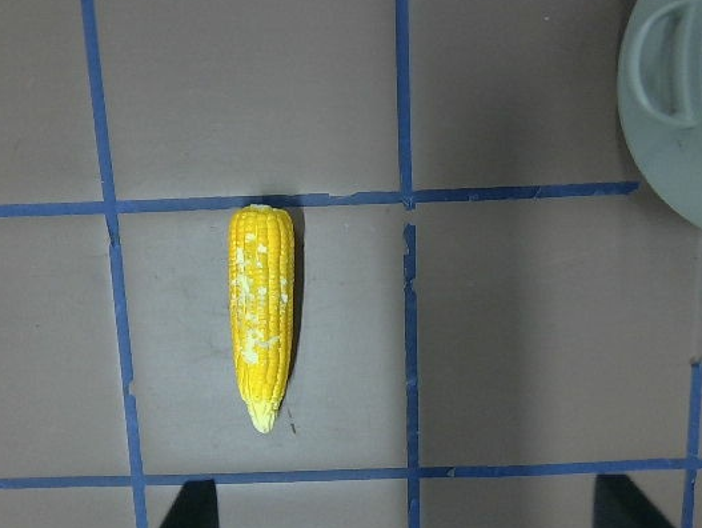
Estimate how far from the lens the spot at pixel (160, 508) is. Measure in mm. 541
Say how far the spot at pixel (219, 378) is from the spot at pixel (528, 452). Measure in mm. 272
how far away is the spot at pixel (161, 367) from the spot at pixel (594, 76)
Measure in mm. 418
